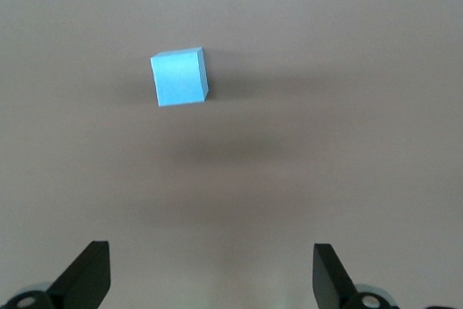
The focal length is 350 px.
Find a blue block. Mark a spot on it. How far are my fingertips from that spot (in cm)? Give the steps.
Where the fingertips would meet: pixel (213, 249), depth: about 16.4 cm
Blue block: pixel (179, 70), depth: about 42.1 cm
Ahead = object depth - fingertip depth = 42.1 - 16.4 = 25.7 cm
Right of the fingertips: about -5.7 cm
Down from the fingertips: about -12.1 cm
Straight-line distance = sqrt(ahead^2 + right^2 + down^2) = sqrt(25.7^2 + (-5.7)^2 + (-12.1)^2) = 29.0 cm
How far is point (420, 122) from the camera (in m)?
0.50
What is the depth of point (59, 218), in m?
0.55
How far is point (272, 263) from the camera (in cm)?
57.8
